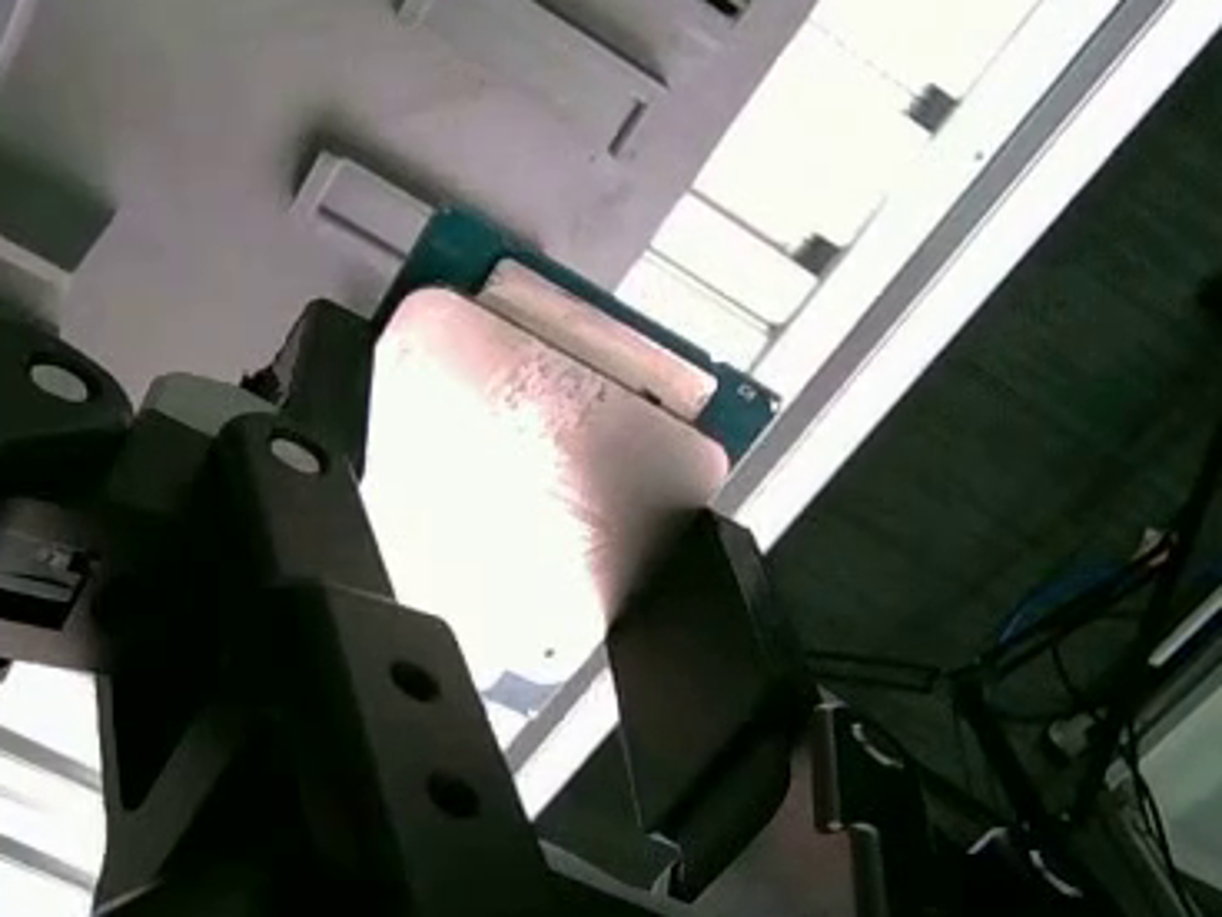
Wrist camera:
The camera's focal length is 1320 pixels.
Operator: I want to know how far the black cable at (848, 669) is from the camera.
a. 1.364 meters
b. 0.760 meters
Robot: a
